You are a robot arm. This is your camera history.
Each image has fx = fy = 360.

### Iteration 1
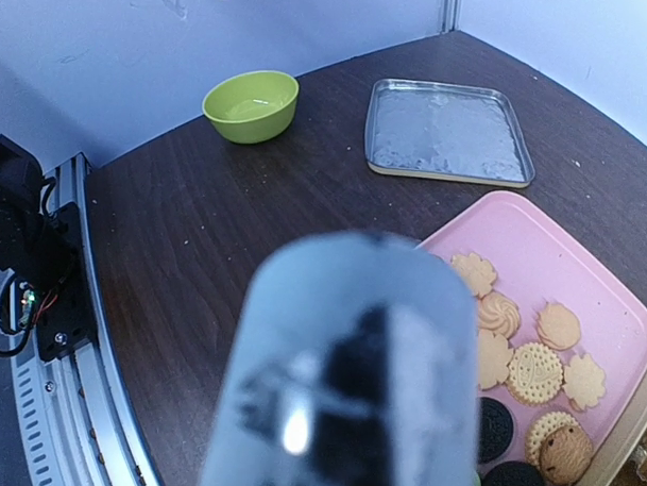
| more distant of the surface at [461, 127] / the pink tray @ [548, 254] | the surface at [461, 127] |
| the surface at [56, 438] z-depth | 217 millimeters |
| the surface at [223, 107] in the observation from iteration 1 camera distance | 414 millimeters |

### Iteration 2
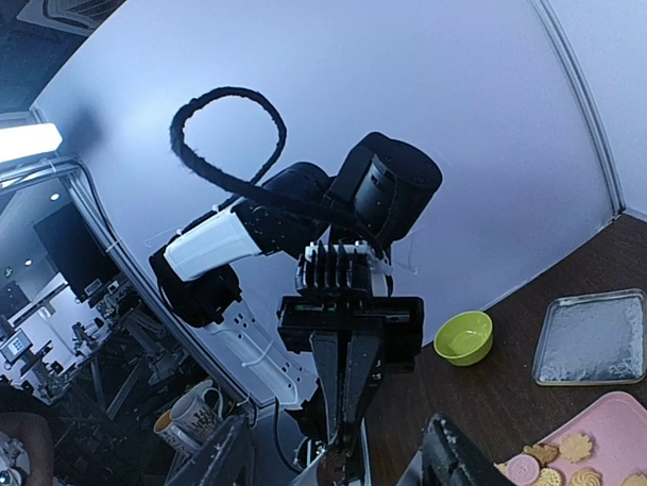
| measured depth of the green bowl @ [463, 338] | 630 millimeters |

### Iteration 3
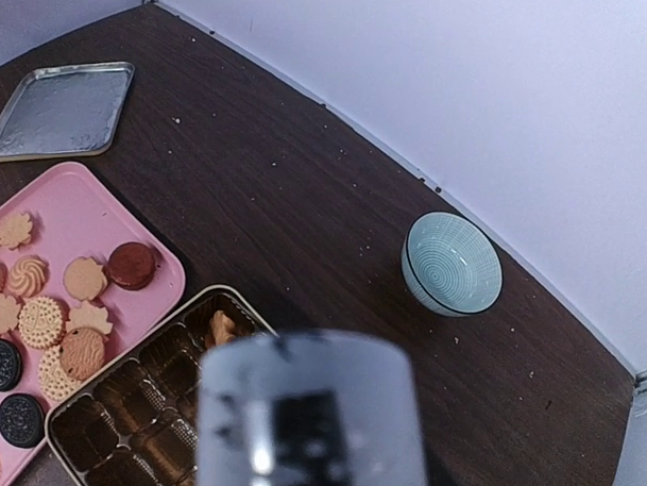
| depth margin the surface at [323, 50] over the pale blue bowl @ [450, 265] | 97 millimeters |
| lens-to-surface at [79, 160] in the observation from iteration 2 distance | 645 millimeters |
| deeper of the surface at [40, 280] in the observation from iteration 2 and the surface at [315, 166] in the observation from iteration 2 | the surface at [40, 280] in the observation from iteration 2 |
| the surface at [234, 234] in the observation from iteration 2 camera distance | 348 millimeters |
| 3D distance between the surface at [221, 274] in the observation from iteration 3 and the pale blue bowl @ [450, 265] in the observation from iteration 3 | 233 millimeters |
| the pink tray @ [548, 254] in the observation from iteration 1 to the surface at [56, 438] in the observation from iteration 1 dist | 465 millimeters |
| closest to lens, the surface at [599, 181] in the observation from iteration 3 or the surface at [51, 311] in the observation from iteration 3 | the surface at [51, 311] in the observation from iteration 3 |
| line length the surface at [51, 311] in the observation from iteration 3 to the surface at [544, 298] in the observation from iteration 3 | 555 millimeters |
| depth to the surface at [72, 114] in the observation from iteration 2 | 614 millimeters |
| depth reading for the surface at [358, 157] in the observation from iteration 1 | 380 millimeters |
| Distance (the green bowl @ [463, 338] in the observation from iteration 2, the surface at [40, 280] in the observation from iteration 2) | 4022 millimeters |
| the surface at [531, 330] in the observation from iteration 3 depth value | 383 millimeters |
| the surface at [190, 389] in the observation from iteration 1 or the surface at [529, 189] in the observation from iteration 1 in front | the surface at [190, 389] in the observation from iteration 1 |
